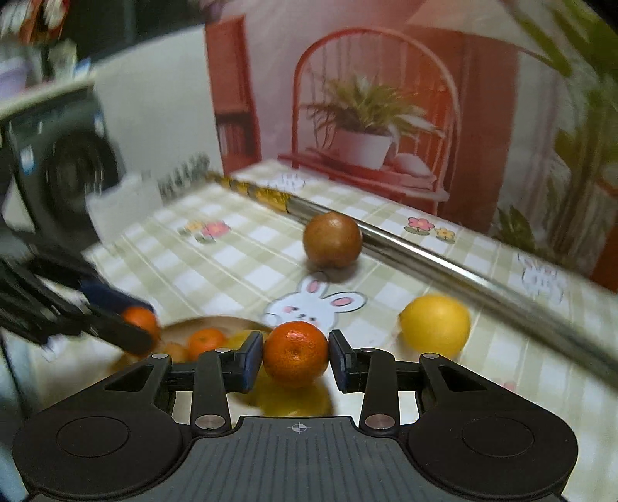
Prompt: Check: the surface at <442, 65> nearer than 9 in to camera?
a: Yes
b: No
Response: b

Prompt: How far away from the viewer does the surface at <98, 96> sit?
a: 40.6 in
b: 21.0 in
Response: a

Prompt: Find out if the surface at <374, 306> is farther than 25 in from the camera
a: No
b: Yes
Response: a

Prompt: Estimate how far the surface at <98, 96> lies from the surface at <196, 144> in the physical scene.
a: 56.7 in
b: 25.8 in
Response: b

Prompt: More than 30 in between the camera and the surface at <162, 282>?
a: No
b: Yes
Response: a

